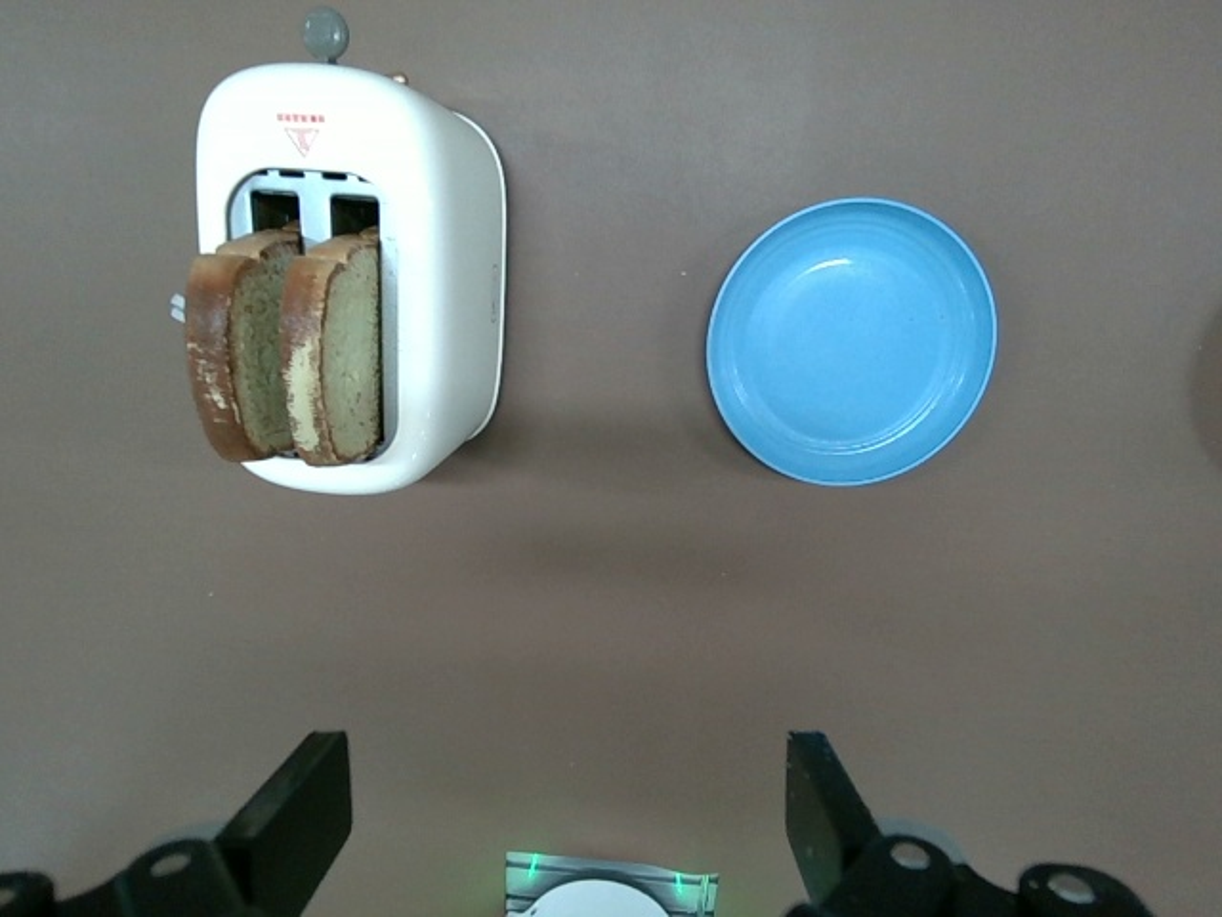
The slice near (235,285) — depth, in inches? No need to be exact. 13 in.
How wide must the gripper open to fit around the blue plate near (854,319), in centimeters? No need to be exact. 20 cm.
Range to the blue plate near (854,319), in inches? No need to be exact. 21 in.
